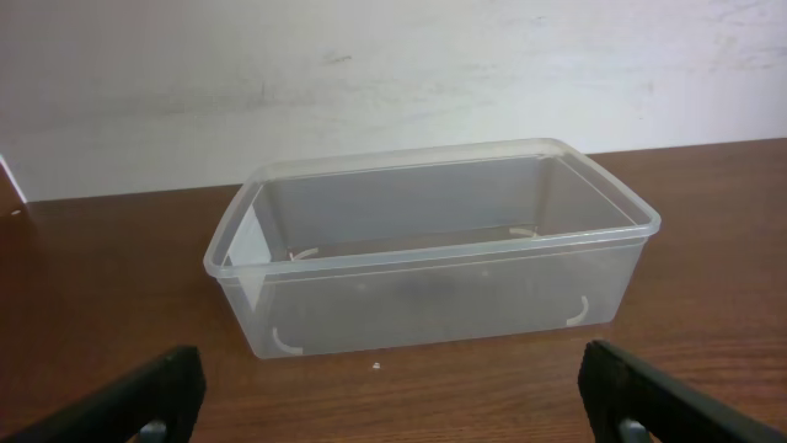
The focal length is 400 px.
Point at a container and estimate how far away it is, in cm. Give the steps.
Pixel: (328, 272)
Edges: (206, 267), (660, 222)
Apparent span = √((660 − 206)² + (267 − 222)²) = 456 px
Actual span ≈ 31.4 cm
Distance = focal length × actual span / apparent span = 400 × 31.4 / 456 = 27.5 cm
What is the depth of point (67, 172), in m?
0.627
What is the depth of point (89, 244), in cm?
50.9
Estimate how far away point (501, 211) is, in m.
0.449
